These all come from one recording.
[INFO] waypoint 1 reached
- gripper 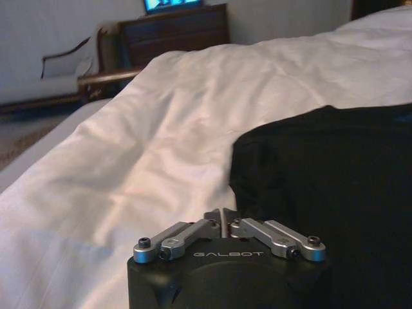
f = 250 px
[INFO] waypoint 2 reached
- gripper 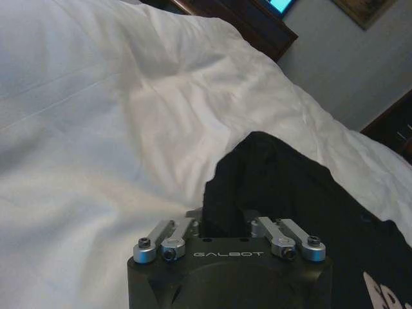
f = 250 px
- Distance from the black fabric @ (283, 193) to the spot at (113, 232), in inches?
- Looks like 8.2 in.
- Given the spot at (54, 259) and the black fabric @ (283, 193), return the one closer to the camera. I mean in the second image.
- The spot at (54, 259) is nearer the lens.
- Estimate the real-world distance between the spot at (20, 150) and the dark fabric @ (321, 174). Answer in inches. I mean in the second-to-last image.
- They're about 100.5 in apart.
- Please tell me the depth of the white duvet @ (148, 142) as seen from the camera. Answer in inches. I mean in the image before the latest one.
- The depth is 17.9 in.
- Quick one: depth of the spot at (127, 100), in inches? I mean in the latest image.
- The camera is 9.3 in from the spot at (127, 100).
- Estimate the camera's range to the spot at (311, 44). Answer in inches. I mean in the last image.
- Maybe 119.2 in.
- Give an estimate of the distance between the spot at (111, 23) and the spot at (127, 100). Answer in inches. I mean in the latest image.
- Straight line: 3.2 in.
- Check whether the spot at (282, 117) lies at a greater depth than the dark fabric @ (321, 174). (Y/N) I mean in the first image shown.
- Y
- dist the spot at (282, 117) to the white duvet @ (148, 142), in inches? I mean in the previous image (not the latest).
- They're about 9.3 in apart.
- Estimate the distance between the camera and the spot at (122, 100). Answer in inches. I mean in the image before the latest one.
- 22.4 in, roughly.
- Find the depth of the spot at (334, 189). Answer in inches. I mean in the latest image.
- About 16.3 in.
